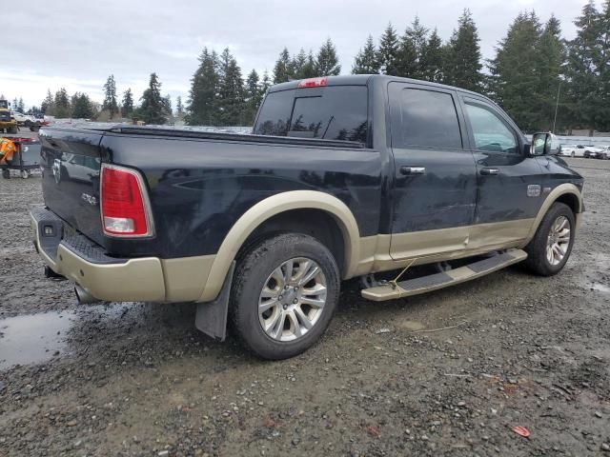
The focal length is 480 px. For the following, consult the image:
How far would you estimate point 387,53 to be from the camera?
64812mm

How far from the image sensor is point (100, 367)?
3148 millimetres

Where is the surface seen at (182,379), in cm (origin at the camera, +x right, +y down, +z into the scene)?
(-77, 95, 303)

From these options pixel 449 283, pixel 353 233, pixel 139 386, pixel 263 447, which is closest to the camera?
pixel 263 447

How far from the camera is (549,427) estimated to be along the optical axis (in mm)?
2654

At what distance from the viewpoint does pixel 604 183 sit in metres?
16.9

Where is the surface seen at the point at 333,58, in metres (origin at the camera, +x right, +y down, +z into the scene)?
(4.25, -25.75, 72.88)

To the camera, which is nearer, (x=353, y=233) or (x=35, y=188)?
(x=353, y=233)

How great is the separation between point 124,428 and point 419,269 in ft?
11.2

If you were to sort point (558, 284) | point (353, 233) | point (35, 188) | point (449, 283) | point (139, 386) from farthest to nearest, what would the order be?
point (35, 188), point (558, 284), point (449, 283), point (353, 233), point (139, 386)

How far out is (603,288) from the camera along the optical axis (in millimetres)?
5078

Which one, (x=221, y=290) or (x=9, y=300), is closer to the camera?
(x=221, y=290)

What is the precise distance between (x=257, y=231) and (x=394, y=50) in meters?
67.0

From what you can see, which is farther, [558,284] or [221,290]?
[558,284]

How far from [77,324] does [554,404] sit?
344cm

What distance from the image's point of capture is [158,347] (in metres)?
3.45

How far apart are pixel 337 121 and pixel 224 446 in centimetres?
252

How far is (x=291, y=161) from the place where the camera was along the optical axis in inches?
122

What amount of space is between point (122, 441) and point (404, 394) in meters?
1.61

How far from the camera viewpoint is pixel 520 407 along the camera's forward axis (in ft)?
9.25

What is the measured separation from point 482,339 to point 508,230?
150 cm

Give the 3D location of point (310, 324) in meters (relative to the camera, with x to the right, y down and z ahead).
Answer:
(0.04, 0.67, 3.35)

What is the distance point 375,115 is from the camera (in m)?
3.64
